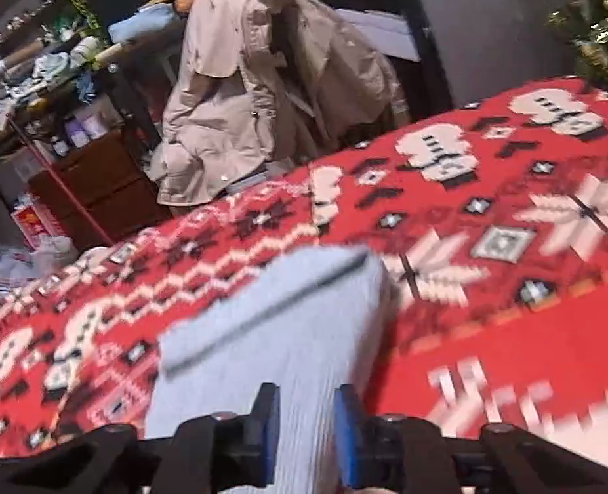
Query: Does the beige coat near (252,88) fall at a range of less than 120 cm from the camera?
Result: yes
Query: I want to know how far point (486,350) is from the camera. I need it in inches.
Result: 9.1
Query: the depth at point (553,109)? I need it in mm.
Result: 417
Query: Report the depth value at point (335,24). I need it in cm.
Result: 93.0
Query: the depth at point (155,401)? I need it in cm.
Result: 25.4
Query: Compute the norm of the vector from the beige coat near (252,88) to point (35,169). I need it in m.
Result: 1.302
